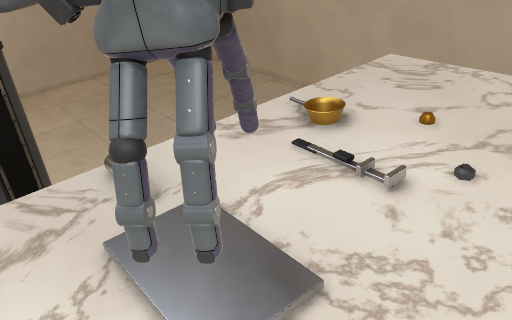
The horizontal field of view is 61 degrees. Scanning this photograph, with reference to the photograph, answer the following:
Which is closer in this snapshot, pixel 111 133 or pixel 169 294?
pixel 111 133

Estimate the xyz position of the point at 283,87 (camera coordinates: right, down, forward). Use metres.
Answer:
(0.224, -0.591, 3.544)

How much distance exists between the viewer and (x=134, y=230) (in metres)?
0.279

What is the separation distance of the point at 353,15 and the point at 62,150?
212.5 centimetres

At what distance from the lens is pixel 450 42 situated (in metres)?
2.447

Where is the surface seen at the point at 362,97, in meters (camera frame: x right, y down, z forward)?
(0.210, -0.123, 0.855)

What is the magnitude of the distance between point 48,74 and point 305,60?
7.775 feet

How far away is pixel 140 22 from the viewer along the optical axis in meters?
0.247

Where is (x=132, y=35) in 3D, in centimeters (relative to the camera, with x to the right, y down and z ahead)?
(-7.2, -7.2, 25.2)

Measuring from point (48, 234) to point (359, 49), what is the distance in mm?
2736

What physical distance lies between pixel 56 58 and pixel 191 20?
4.241 meters

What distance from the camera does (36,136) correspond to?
310.6 cm

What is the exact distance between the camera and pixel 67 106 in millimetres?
3607

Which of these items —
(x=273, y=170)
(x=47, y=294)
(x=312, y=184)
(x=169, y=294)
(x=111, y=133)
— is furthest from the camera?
(x=273, y=170)

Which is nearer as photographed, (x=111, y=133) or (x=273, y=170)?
(x=111, y=133)

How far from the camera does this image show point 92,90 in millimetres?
3924

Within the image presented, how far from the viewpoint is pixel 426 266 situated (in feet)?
1.450

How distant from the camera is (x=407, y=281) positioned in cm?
42.7

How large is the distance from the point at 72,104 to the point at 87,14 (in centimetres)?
97.4

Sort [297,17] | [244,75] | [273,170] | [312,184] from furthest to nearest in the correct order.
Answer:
[297,17] → [273,170] → [312,184] → [244,75]

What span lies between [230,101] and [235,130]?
8.649ft

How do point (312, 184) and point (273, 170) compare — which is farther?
point (273, 170)

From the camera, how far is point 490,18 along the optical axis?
2235mm
